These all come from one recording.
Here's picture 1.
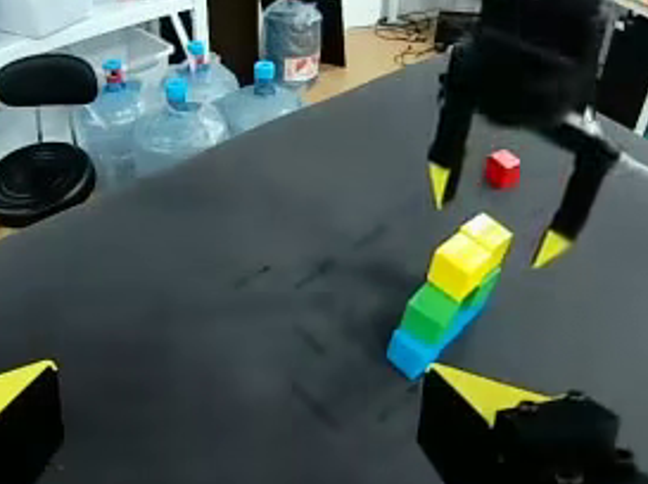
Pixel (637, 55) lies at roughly 1.924 metres from the camera.
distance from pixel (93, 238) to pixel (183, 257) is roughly 0.092 metres
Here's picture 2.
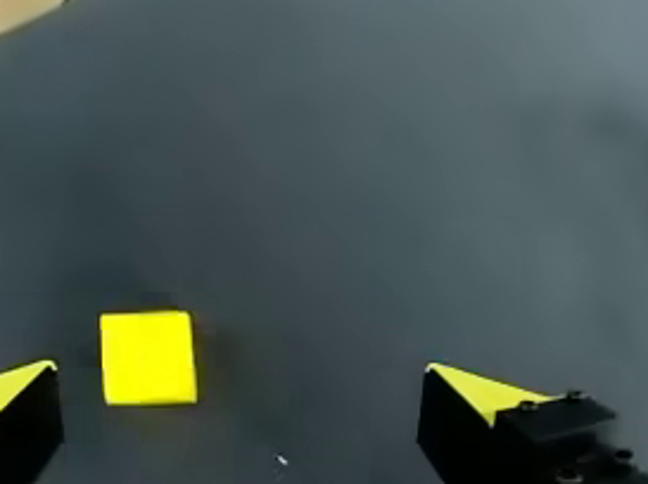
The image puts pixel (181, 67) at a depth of 0.225 metres.
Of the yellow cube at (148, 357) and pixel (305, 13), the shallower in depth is the yellow cube at (148, 357).
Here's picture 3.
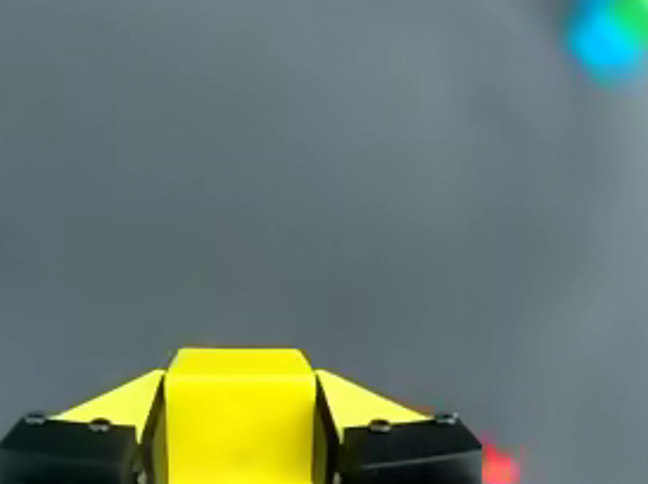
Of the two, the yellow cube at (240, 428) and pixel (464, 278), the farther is pixel (464, 278).
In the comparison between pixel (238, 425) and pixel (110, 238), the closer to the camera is pixel (238, 425).
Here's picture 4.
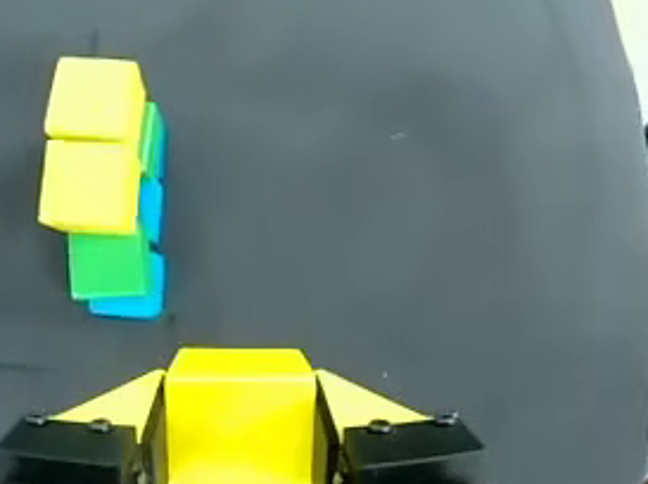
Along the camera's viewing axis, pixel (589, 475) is 0.286 metres out.
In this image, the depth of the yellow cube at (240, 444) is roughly 0.094 metres.
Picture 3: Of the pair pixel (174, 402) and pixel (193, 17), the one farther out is pixel (193, 17).
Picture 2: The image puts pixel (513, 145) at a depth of 0.249 metres.
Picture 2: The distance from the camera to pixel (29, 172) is 0.193 metres.
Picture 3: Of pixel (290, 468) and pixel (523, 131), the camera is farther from pixel (523, 131).
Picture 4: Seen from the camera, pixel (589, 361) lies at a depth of 0.291 metres.
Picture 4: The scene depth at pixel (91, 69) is 0.159 metres.
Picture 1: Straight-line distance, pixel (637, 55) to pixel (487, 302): 2.221 metres.
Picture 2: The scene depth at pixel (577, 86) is 0.277 metres.
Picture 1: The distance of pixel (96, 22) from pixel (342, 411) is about 1.410 metres.
